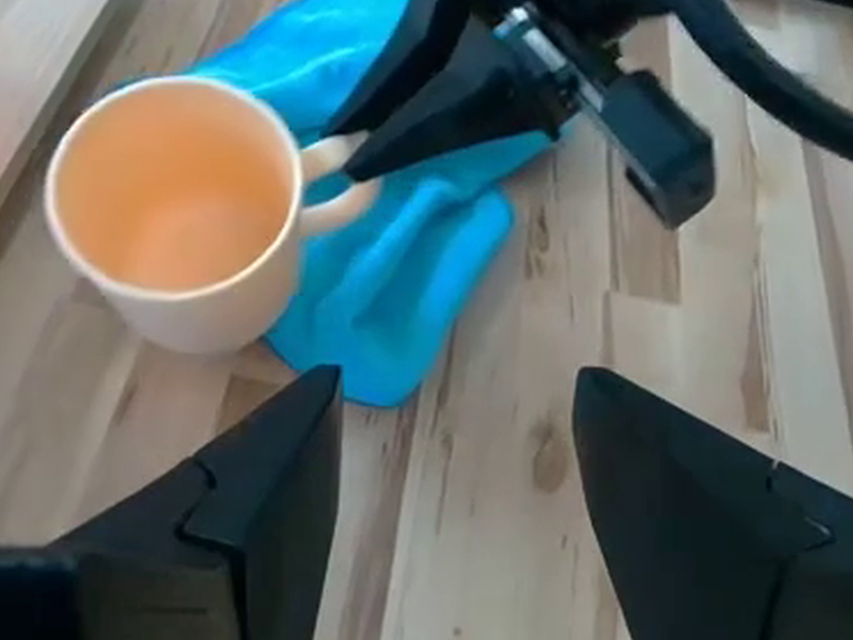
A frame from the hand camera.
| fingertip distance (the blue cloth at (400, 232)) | 27.1 centimeters |
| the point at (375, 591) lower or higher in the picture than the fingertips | lower |
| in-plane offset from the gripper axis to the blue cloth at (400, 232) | left: 1.3 centimeters; down: 5.3 centimeters |
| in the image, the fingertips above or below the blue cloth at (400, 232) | below |
